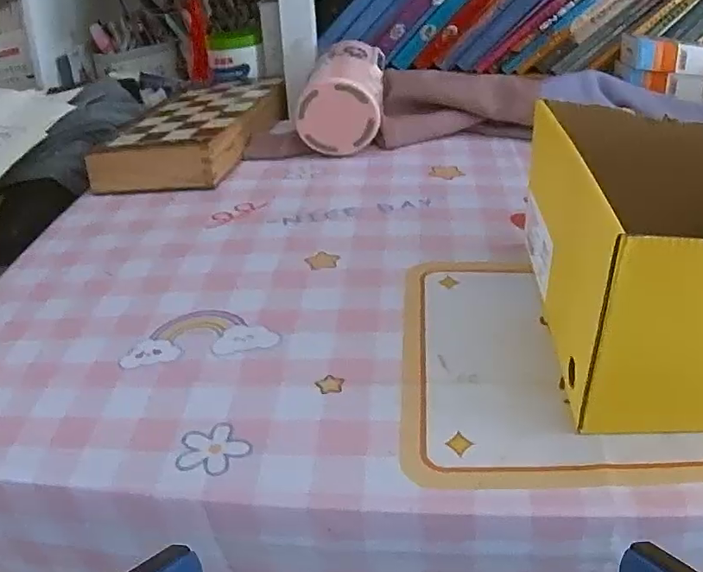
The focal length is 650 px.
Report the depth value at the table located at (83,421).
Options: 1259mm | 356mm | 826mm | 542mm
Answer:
356mm
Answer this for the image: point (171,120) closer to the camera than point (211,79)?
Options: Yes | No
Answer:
Yes
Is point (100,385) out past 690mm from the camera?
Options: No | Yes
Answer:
No
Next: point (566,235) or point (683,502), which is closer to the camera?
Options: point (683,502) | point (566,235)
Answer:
point (683,502)
